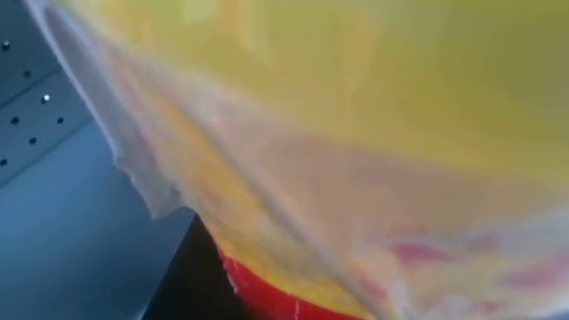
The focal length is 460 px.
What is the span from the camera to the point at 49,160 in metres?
0.359

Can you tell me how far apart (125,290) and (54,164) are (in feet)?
0.412

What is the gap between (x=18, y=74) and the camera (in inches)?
12.31

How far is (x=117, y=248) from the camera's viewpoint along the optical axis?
0.311 m

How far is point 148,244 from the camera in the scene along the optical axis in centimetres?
31.2

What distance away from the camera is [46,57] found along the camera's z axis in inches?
12.66

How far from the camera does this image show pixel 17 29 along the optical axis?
0.298 m

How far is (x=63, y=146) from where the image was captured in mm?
366

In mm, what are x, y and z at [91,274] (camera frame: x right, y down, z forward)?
(-124, 74, 301)

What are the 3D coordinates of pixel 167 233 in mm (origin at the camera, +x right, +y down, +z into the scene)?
(-78, 50, 316)

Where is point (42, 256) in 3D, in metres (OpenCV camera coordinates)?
(-0.160, 0.064, 0.312)

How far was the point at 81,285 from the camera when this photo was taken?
0.297 m

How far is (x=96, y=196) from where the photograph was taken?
337 millimetres
